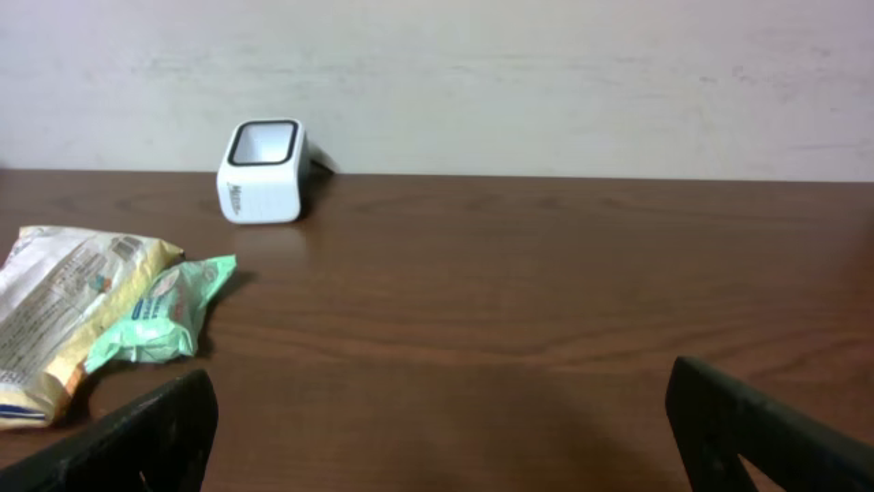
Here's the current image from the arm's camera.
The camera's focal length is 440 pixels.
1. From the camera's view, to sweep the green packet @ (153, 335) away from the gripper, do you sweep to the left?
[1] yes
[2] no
1
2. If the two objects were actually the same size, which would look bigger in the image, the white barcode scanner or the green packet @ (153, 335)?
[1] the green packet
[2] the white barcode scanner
1
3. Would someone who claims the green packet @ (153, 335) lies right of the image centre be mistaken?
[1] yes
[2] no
1
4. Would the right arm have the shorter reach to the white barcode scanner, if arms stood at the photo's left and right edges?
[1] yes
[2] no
2
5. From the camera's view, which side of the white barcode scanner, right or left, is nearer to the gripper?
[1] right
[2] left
1
